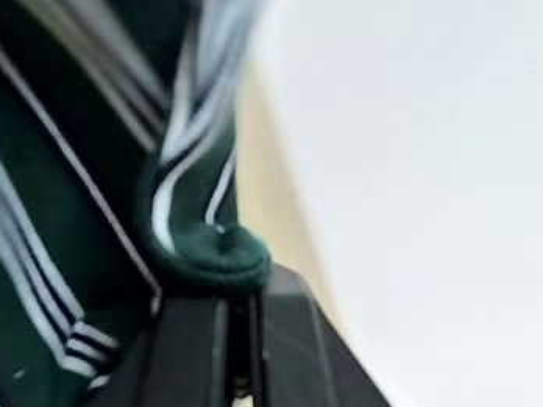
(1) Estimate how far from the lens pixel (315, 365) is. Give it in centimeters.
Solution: 6.6
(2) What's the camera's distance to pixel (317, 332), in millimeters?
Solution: 70
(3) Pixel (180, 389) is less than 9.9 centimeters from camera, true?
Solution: yes
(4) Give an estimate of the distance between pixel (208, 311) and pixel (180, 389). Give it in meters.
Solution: 0.013
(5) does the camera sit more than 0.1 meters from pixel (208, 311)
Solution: no
